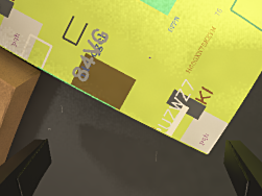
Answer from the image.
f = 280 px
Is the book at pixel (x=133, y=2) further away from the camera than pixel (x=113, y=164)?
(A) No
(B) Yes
A
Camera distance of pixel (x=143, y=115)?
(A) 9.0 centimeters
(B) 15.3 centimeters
B
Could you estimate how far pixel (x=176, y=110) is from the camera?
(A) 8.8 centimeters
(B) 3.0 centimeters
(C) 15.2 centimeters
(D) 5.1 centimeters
C
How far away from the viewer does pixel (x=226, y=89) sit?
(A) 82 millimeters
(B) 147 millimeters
B
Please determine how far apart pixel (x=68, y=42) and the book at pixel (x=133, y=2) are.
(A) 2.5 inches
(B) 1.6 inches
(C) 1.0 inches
B
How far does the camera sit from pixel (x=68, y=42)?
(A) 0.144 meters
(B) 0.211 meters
A
